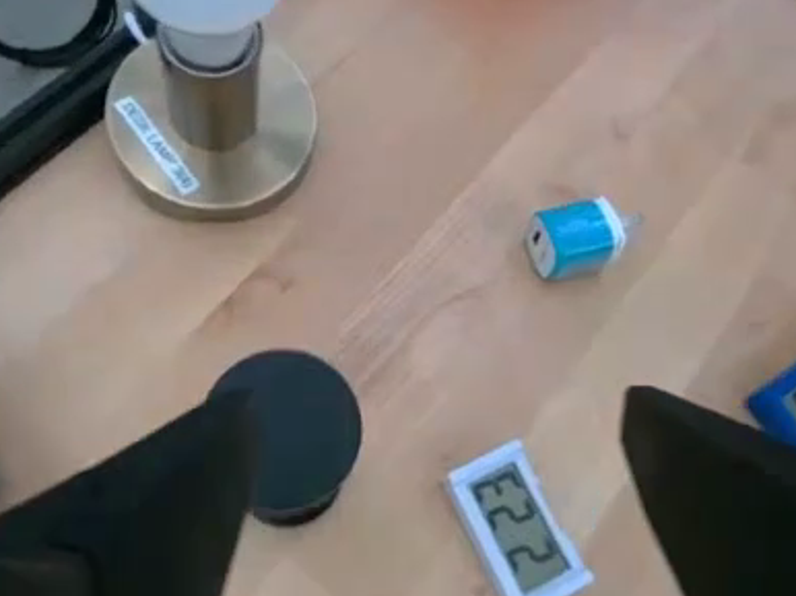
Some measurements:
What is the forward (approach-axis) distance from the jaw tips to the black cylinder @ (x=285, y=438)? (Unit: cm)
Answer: about 6.5 centimetres
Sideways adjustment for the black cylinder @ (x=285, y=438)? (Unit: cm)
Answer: 3.5 centimetres left
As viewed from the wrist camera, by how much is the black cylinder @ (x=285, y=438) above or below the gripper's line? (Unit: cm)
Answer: 4.7 centimetres down
